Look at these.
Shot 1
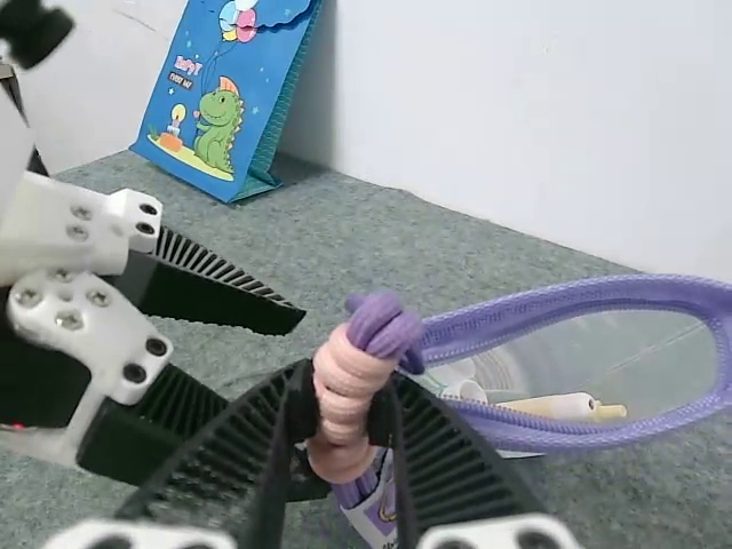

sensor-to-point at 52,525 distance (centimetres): 28
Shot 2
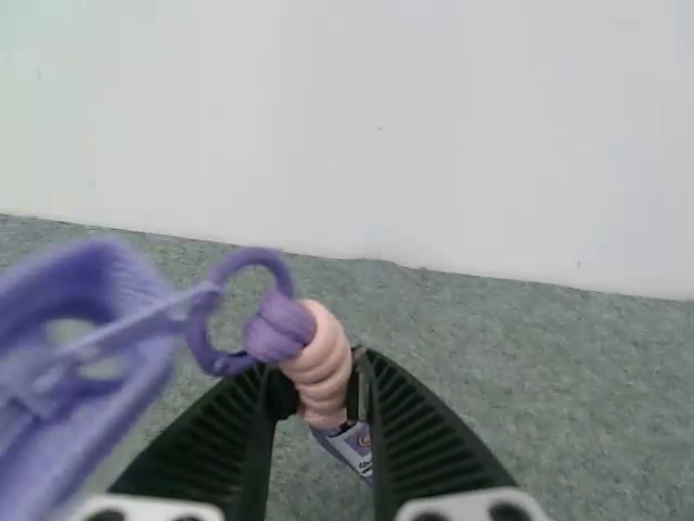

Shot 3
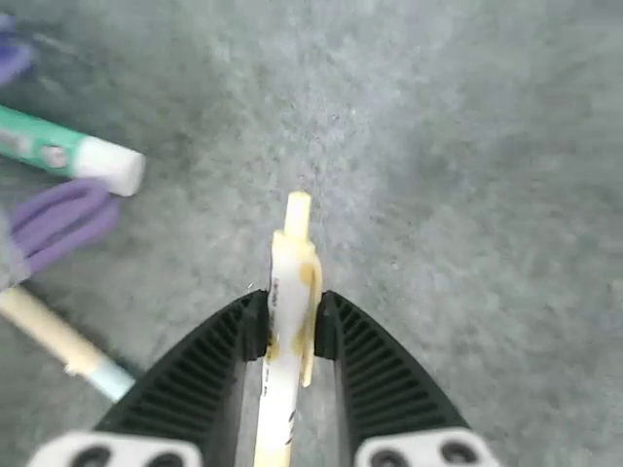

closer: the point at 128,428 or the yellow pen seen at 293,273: point at 128,428
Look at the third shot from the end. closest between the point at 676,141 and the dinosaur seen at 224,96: point at 676,141
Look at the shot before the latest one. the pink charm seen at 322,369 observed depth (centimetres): 11
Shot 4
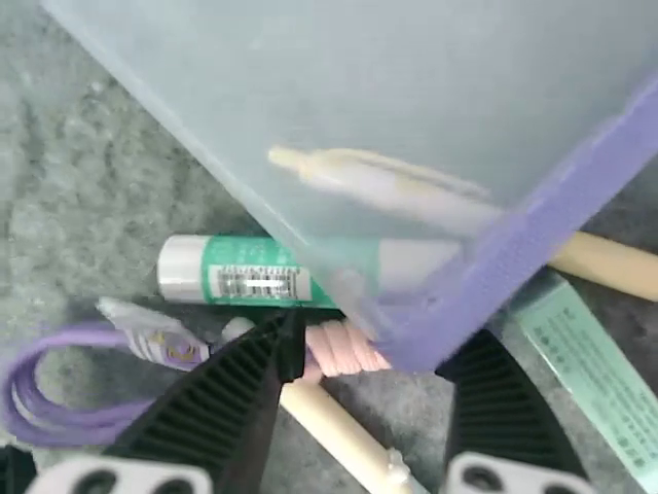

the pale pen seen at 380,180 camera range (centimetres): 13
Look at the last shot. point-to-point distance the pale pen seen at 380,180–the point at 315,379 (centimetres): 6
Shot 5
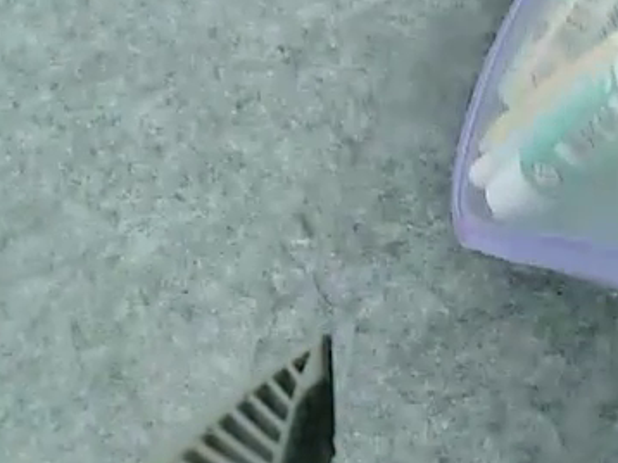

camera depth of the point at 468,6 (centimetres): 31
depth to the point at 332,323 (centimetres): 31
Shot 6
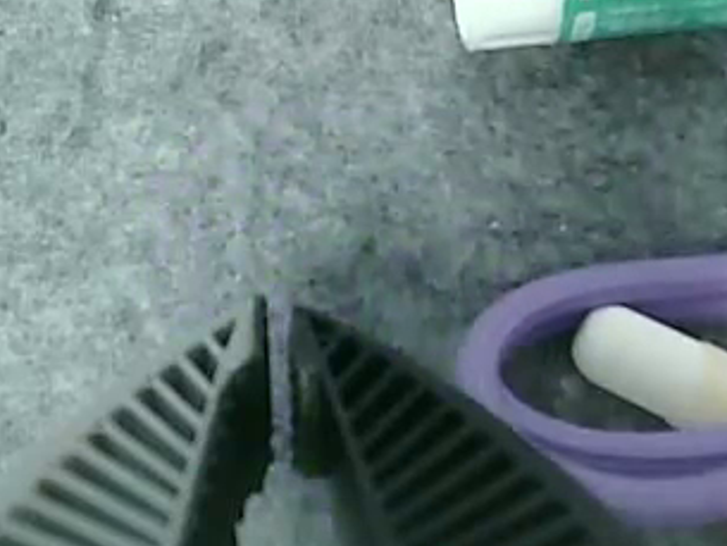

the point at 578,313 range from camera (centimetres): 15
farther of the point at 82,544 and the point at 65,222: point at 65,222
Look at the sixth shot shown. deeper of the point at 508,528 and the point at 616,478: point at 616,478
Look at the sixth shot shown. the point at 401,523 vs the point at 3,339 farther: point at 3,339
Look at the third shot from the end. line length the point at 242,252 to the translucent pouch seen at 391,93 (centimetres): 6
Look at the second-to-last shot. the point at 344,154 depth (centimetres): 31
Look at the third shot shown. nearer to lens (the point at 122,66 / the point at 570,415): point at 122,66
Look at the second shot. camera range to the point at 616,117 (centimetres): 40
